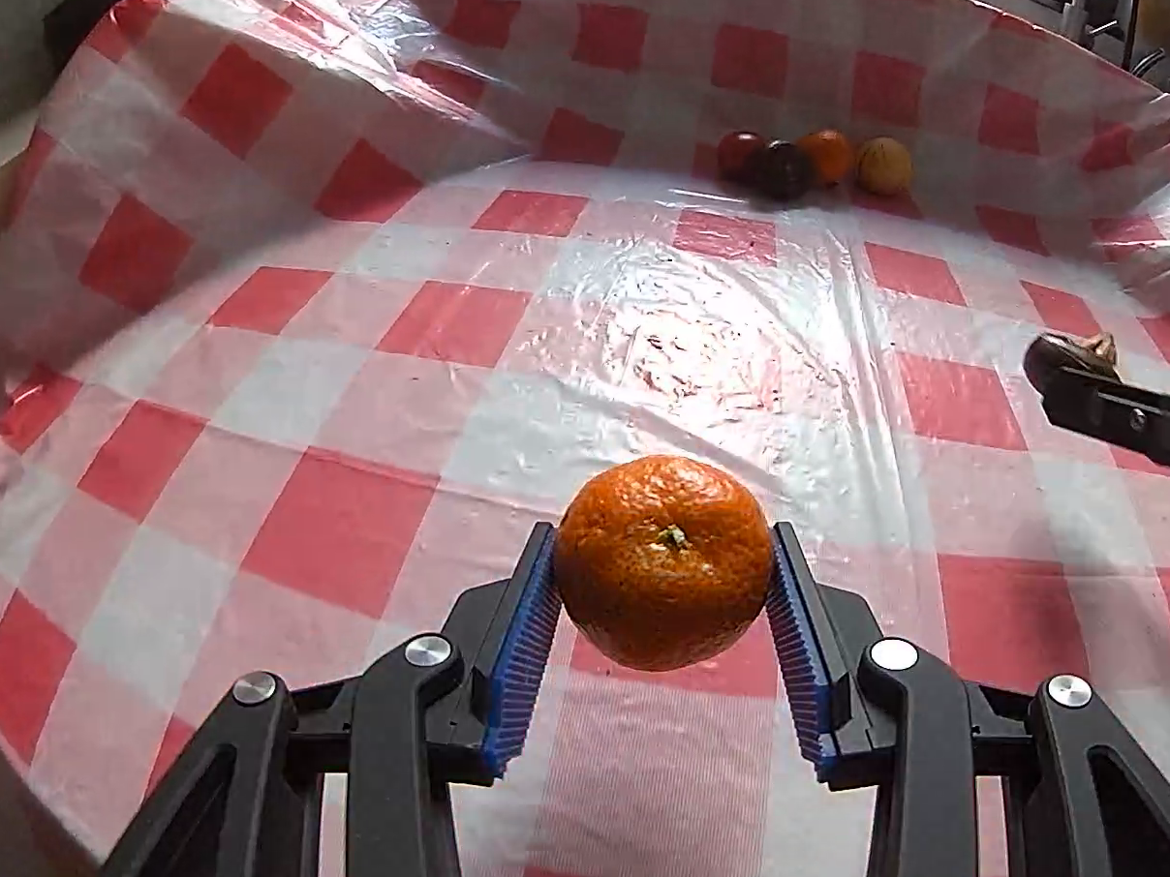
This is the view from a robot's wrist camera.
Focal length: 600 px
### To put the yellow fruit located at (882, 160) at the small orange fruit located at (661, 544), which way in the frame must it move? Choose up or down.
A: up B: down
B

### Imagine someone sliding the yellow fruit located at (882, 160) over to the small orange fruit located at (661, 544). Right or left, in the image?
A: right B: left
B

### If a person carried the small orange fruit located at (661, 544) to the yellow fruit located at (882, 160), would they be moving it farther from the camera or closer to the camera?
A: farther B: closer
A

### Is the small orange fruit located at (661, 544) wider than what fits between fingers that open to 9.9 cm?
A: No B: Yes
A

